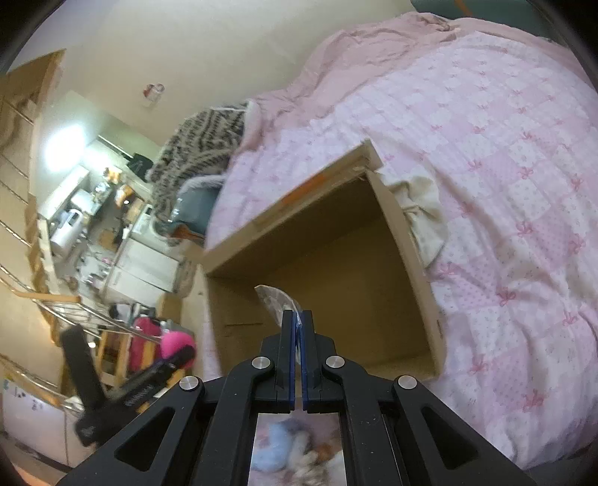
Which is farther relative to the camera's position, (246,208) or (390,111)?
(246,208)

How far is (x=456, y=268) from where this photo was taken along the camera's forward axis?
0.24m

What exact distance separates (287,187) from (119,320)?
249.6cm

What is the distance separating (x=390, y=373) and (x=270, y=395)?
7.23 inches

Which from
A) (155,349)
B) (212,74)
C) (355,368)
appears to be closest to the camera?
(355,368)

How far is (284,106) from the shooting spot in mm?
1094

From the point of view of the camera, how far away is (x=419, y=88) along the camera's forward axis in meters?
0.42

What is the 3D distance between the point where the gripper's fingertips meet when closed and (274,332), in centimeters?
26.5

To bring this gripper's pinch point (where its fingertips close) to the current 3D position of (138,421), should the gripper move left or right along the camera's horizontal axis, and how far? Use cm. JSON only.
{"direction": "left", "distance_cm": 5.0}

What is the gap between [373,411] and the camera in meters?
0.05

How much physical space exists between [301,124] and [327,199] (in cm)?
76.4

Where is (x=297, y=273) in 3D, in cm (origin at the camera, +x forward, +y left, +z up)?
(35.7, 0.0, -2.2)

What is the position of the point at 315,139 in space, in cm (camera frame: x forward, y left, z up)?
(68.2, -6.1, 39.4)

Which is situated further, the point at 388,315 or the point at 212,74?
the point at 212,74

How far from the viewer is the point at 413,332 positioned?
0.23 metres

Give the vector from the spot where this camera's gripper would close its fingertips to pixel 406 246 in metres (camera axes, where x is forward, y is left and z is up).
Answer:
(0.047, -0.090, 0.047)

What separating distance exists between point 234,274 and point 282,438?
10.18 inches

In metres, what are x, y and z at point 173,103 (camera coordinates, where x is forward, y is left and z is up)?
(1.249, 0.927, 1.167)

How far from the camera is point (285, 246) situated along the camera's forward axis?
30.5cm

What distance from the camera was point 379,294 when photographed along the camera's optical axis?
10.58 inches

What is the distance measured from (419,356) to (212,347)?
17.63 inches

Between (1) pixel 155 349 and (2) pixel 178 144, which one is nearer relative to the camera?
(2) pixel 178 144

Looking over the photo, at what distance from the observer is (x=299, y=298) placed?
349 millimetres

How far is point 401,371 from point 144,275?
2.83 meters

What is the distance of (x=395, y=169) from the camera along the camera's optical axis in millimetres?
364

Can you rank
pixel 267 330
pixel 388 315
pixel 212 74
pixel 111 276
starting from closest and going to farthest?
pixel 388 315
pixel 267 330
pixel 212 74
pixel 111 276

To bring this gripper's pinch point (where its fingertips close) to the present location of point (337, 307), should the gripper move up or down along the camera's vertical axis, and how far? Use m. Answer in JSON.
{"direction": "down", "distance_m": 0.029}
